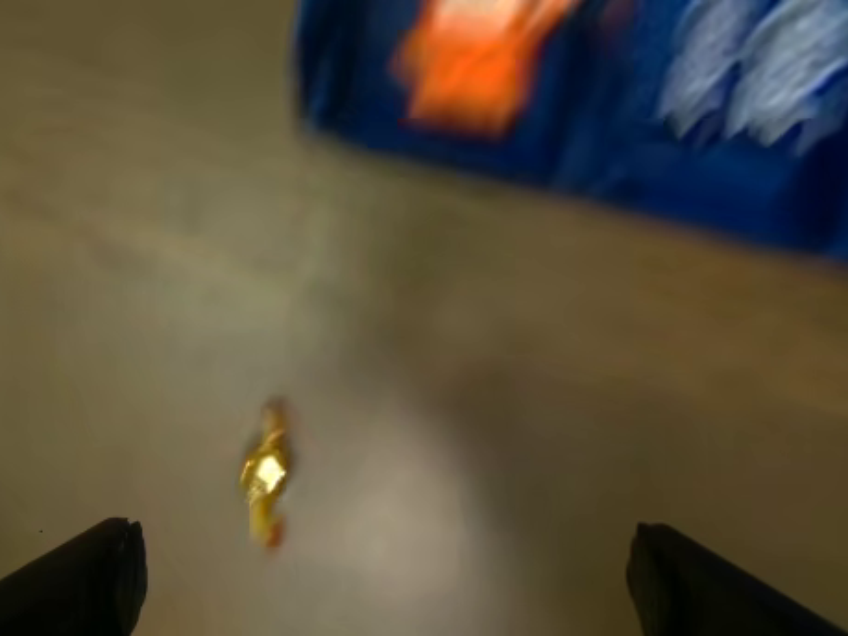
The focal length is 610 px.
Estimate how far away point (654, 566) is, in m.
0.091
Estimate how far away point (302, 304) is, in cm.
25.0
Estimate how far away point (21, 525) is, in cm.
25.6
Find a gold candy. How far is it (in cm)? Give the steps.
Location: (265, 483)
Edge pixels: (256, 541), (275, 398)
Apparent size = sqrt((275 - 256)^2 + (541 - 398)^2) = 144 px
Real size ≈ 6.2 cm
Distance from the camera = focal length * real size / apparent size = 610 * 6.2 / 144 = 26.3 cm
